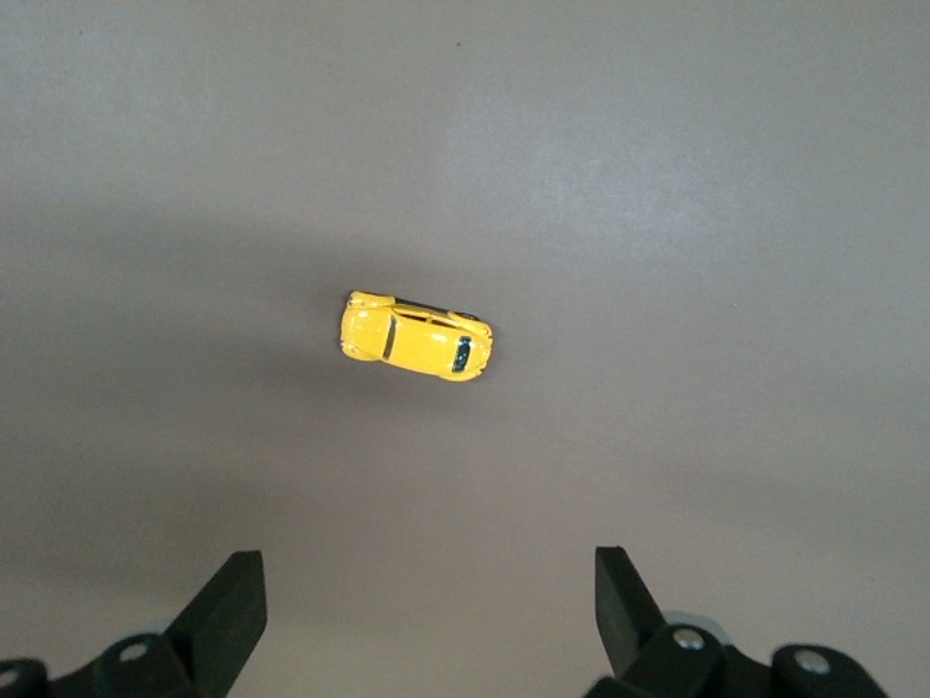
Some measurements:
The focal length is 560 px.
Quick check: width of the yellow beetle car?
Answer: 4.6 centimeters
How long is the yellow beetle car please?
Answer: 10.4 centimeters
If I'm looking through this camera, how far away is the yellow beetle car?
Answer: 36.8 centimeters
